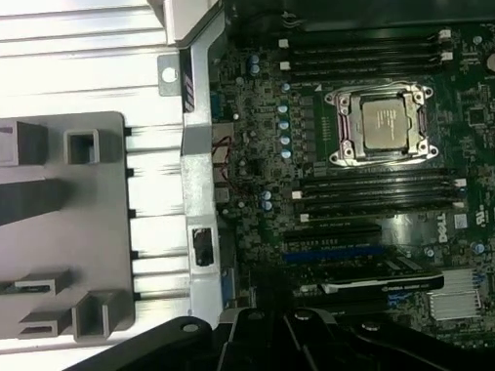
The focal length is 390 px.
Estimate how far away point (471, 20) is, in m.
0.360
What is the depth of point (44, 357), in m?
0.364
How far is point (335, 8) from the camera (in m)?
0.309
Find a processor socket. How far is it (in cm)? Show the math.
Pixel: (382, 119)
Opposite edges: (338, 128), (425, 121)
Span in pixels = √((425 − 338)² + (128 − 121)²) = 87 px
Physical span ≈ 8.1 cm
Distance from the camera = focal length × physical span ÷ span in pixels = 390 × 8.1 ÷ 87 = 36.3 cm
